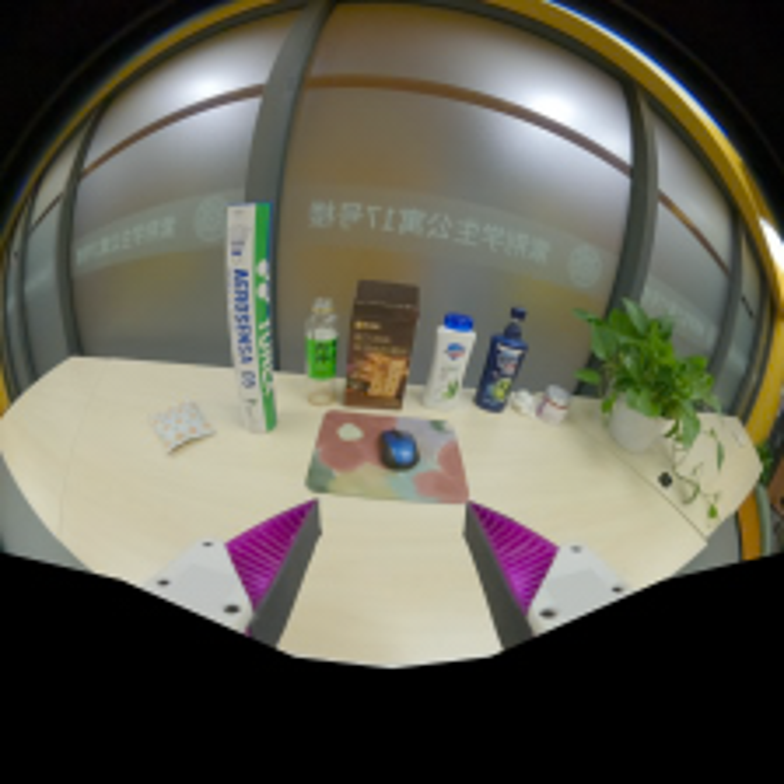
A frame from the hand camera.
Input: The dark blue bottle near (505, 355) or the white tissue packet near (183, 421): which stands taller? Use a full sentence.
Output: The one that's taller is the dark blue bottle.
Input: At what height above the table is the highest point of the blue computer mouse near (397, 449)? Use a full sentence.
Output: The top of the blue computer mouse near (397, 449) is 3.9 centimetres above the table.
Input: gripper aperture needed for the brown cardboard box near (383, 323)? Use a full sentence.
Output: Edge to edge, the brown cardboard box near (383, 323) spans 10.8 centimetres.
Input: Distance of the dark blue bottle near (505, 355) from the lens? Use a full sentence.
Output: The distance between the lens and the dark blue bottle near (505, 355) is 59.6 centimetres.
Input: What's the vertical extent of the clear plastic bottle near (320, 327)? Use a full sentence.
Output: The clear plastic bottle near (320, 327) stands 20.3 centimetres high.
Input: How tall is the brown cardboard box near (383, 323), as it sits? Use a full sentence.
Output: The brown cardboard box near (383, 323) rises 24.7 centimetres from the table.
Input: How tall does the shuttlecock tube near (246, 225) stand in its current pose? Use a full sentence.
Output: The shuttlecock tube near (246, 225) rises 37.5 centimetres from the table.
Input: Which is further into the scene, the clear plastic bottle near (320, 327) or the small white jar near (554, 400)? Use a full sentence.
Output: Comparing the clear plastic bottle near (320, 327) with the small white jar near (554, 400), the object at greater depth is the small white jar.
